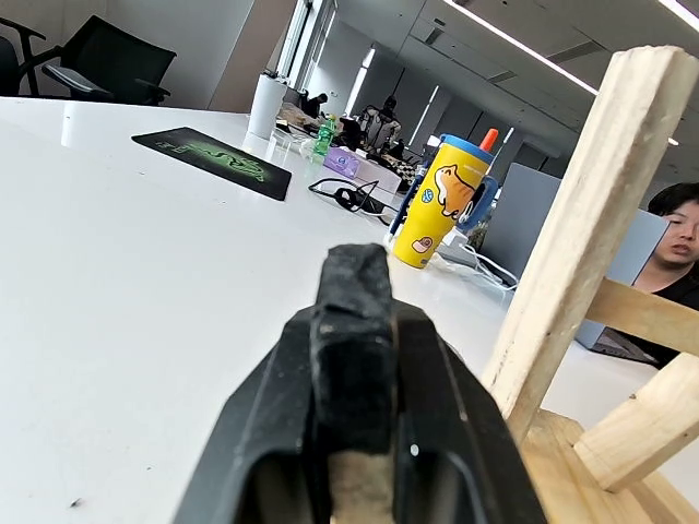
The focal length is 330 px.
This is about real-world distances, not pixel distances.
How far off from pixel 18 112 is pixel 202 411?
490 millimetres

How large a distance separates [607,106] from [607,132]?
1.2 cm

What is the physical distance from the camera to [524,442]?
0.22 metres

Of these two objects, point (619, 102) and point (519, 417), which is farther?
point (519, 417)

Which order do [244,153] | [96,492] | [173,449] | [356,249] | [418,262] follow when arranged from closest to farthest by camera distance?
[356,249]
[96,492]
[173,449]
[418,262]
[244,153]

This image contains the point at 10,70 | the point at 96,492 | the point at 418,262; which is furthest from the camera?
the point at 10,70

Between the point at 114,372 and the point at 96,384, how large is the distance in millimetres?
10

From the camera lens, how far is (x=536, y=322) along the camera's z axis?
0.556ft

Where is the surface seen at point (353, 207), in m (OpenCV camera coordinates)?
(-0.007, -0.180, 0.764)

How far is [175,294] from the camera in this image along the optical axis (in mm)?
241

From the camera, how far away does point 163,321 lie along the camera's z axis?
0.697 feet

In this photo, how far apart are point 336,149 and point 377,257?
3.778 ft

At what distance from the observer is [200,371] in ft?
0.63

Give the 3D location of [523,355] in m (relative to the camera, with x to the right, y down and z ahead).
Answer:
(0.088, 0.037, 0.175)

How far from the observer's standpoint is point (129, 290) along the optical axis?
0.731 ft

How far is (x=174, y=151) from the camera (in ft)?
1.77

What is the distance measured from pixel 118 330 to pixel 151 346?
21 mm

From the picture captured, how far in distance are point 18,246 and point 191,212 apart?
0.561 ft

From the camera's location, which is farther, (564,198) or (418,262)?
(418,262)

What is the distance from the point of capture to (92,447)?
0.446ft

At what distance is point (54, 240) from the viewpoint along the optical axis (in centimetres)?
23.4

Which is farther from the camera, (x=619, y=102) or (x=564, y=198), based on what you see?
(x=564, y=198)

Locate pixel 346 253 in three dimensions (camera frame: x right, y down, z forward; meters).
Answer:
(-0.002, -0.007, 0.076)
